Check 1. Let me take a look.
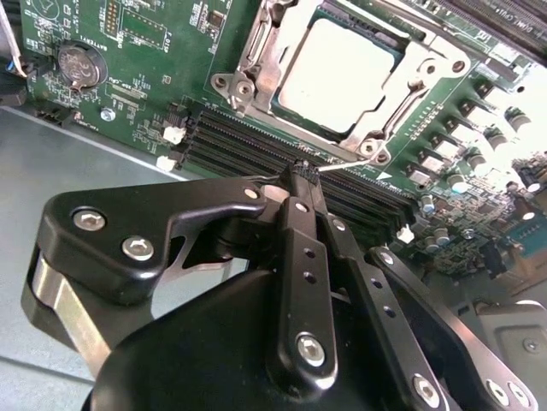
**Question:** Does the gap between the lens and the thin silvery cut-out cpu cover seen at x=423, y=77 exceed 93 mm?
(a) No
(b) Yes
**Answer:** (b)

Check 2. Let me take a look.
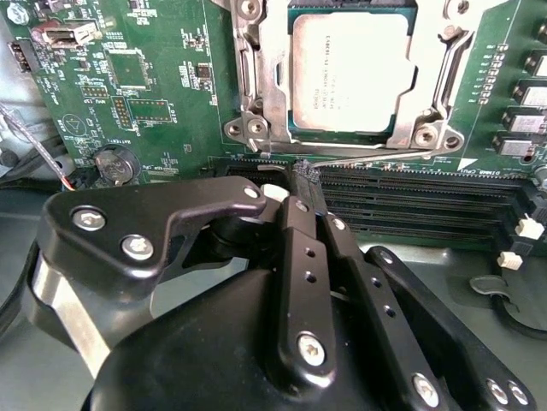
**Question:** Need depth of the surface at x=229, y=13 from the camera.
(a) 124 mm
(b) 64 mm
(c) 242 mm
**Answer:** (a)

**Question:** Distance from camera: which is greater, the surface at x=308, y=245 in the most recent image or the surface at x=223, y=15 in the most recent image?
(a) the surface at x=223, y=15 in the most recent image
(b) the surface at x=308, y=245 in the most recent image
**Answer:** (a)

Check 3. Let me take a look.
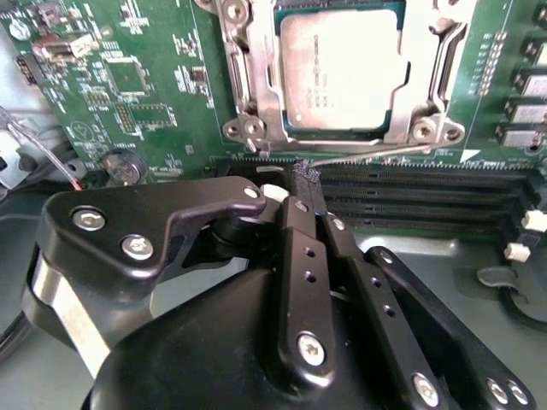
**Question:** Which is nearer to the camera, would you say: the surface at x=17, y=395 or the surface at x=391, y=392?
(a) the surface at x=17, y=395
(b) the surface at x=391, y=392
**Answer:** (b)

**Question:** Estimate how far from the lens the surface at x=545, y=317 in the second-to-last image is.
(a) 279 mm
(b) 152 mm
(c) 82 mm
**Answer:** (b)

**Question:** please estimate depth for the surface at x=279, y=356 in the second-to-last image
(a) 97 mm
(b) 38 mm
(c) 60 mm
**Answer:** (c)

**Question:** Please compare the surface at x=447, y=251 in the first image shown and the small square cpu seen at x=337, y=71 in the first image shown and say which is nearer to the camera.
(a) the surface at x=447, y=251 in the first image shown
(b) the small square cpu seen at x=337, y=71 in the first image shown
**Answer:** (b)

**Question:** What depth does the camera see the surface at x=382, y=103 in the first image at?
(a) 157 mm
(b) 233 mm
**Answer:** (a)

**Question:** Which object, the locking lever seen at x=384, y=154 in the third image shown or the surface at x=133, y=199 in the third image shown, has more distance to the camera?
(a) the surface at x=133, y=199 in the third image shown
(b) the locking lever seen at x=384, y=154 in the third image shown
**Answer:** (b)

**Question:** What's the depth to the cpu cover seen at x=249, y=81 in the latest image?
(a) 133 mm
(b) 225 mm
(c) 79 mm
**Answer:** (a)

